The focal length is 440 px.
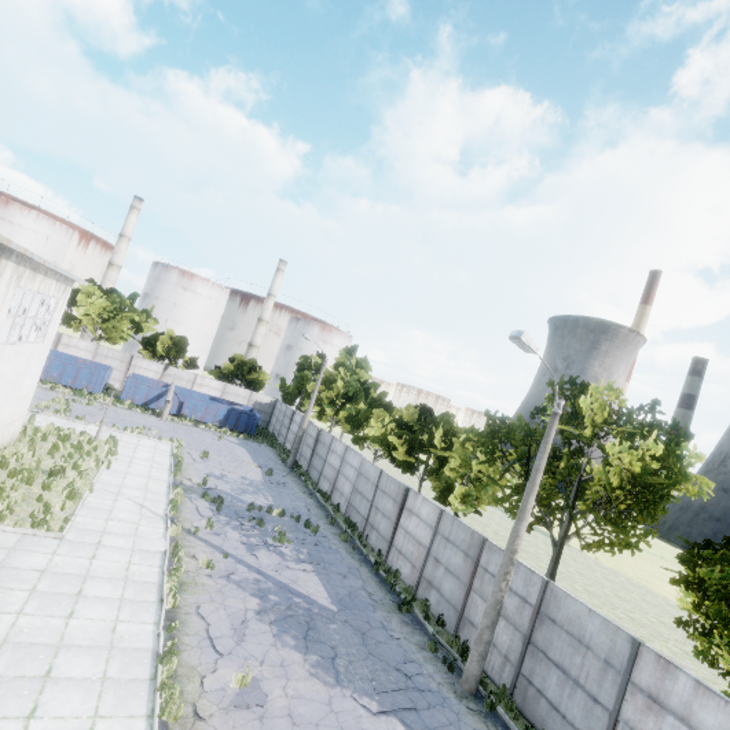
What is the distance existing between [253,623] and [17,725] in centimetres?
585

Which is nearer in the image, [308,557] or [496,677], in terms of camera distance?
[496,677]

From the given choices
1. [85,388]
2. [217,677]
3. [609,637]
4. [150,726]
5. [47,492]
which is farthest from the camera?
[85,388]

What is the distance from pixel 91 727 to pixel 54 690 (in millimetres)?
1178

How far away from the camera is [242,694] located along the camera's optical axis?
31.3 feet

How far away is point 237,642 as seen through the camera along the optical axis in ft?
37.1

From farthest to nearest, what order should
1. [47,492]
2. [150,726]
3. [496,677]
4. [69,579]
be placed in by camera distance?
[47,492] → [496,677] → [69,579] → [150,726]

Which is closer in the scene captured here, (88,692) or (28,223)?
(88,692)

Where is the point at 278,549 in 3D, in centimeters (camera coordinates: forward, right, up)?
(1800, -356, -771)

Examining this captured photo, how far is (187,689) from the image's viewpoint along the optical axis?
926cm

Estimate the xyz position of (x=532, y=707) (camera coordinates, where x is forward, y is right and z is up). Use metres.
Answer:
(11.78, 4.72, -9.66)

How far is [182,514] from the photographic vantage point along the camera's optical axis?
18.5 metres

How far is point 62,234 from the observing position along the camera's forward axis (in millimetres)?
69907

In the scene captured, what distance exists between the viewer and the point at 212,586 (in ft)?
45.0

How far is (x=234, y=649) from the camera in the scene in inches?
434

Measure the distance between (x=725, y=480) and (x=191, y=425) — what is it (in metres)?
82.2

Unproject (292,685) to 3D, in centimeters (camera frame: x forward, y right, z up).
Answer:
(1038, -176, -781)

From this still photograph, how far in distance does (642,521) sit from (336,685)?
10.8 metres

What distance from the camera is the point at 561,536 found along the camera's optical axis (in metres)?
17.2

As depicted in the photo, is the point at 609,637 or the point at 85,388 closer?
the point at 609,637

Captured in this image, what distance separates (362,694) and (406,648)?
3.27 metres

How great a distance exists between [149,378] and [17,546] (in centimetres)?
3192

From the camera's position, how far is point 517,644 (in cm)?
1286
